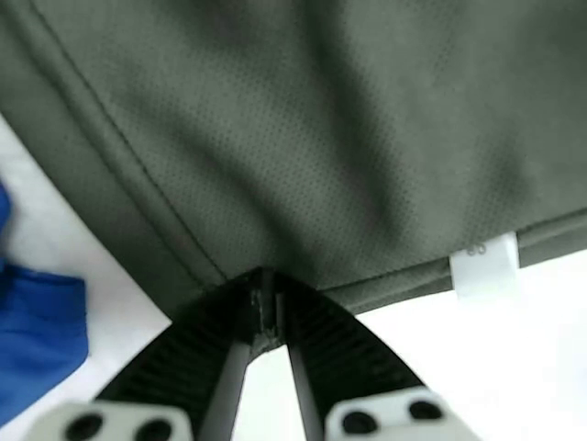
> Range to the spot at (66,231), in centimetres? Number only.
14.1
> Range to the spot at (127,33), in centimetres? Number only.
11.0
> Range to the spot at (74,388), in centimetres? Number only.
17.2
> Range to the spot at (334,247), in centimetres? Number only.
13.0
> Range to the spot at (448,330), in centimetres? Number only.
16.3
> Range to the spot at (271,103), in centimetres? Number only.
11.5
